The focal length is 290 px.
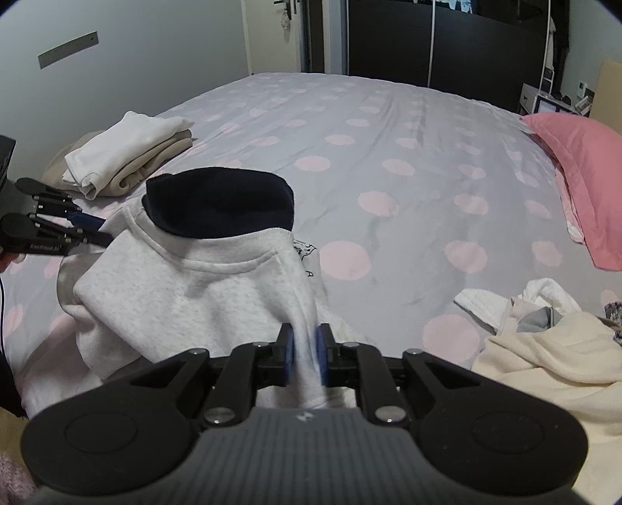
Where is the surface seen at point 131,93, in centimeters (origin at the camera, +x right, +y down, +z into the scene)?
(-121.2, -116.3, 150.4)

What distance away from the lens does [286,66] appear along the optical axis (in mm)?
2086

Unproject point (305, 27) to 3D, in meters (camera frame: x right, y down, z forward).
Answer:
(-0.006, -1.939, 1.842)

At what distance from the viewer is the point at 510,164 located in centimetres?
61.6

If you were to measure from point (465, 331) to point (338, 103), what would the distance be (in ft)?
2.87

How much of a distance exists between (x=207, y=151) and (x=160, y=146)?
12.4 centimetres

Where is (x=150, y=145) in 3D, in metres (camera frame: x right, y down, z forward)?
(-0.369, -0.273, 0.578)

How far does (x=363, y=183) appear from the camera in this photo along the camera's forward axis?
0.53m

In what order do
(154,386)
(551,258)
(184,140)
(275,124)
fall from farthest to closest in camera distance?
(275,124) > (184,140) > (551,258) > (154,386)

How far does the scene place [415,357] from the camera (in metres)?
0.08

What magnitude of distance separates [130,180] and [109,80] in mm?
1546

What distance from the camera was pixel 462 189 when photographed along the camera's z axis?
51.9cm

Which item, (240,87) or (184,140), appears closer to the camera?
(184,140)

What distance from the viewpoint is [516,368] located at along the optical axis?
0.22m

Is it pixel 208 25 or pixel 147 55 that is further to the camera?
pixel 208 25

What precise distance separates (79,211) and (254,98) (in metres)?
0.95

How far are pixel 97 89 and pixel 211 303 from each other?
1.99 m

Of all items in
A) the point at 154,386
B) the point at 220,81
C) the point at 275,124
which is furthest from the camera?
the point at 220,81

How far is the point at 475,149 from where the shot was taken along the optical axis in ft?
2.18

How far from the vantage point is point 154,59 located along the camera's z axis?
1.51m

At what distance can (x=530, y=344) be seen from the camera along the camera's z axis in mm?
228

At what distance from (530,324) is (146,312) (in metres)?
0.41
